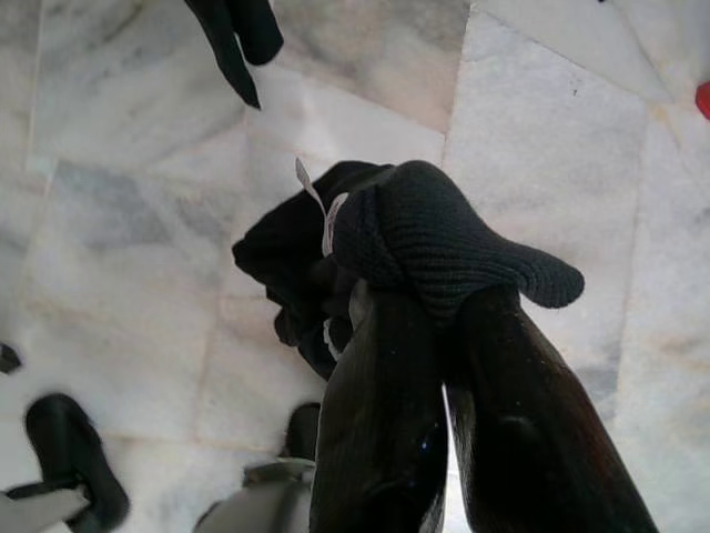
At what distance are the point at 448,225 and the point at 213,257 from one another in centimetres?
61.2

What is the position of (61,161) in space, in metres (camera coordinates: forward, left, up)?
(0.650, 0.428, 0.147)

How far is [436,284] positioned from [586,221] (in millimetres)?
753

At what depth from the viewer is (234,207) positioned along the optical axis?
2.171ft

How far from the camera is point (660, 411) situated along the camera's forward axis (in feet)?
2.299

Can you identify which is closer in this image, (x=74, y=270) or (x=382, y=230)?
(x=382, y=230)

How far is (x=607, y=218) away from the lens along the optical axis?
735mm

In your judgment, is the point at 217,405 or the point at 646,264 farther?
the point at 646,264

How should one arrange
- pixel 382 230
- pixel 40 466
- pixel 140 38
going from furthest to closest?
pixel 140 38 → pixel 40 466 → pixel 382 230

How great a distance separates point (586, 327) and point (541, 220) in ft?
0.596

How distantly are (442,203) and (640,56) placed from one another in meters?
0.928

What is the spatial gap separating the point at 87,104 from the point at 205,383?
448 millimetres

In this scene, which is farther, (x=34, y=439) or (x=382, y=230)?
(x=34, y=439)

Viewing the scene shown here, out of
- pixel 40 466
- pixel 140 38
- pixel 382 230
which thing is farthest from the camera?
pixel 140 38

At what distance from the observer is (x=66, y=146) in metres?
0.654

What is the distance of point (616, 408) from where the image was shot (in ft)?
2.278

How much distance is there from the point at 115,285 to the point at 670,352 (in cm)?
85.2

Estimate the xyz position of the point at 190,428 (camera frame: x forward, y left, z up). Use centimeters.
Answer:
(61.3, 22.7, -22.6)

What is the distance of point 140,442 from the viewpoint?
605 millimetres

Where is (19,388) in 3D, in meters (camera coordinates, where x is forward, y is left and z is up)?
(0.599, 0.451, -0.167)

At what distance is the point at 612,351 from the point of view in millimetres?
707

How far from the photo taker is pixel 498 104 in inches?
29.02

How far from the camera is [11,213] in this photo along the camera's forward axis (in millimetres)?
632
